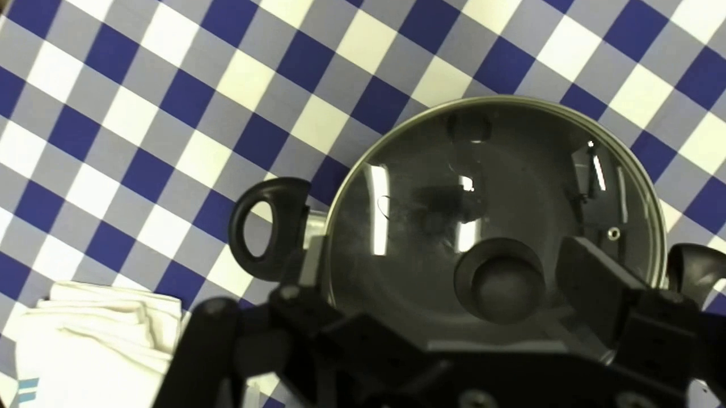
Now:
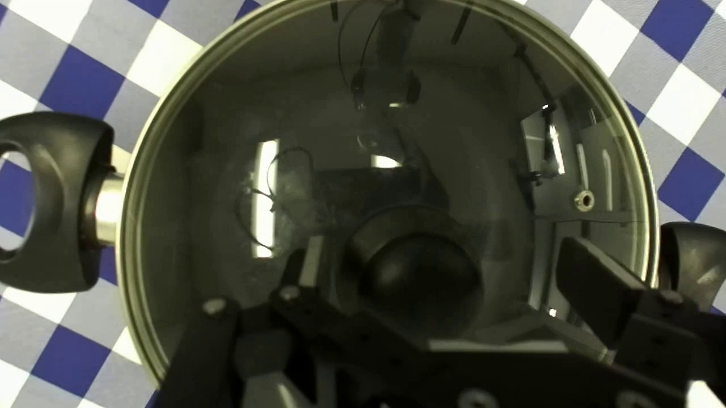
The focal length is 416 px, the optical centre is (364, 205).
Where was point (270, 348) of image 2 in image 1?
on the gripper
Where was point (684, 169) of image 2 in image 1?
[710, 193]
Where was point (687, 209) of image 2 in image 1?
[711, 224]
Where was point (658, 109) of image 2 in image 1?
[688, 147]
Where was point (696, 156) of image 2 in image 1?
[720, 183]
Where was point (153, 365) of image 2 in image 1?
hidden
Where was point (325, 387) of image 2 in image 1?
on the gripper
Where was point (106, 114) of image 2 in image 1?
[278, 159]
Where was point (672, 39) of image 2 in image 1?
[701, 94]
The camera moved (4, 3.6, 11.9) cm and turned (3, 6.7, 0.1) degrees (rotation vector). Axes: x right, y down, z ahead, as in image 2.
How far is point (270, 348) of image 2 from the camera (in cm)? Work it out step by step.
Match in image 1: it moves with the camera, so can't triangulate
Estimated depth ≈ 10.7 cm
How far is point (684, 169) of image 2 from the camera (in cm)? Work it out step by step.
Match in image 1: (710, 193)
Lens distortion: small
Without the rotation = (710, 193) rotated by (-3, -6.7, -0.1) degrees = (635, 214)
Parallax in x = 635 − 684 = -49 px
Pixels from centre = 635 − 364 = 271 px
Depth = (focal length × move right − pixels from centre × move ahead) ÷ parallax = (416 × 4 − 271 × 11.9) ÷ (-49) = (1664 − 3224.9) ÷ (-49) = -1560.9 ÷ (-49) = 31.9 cm
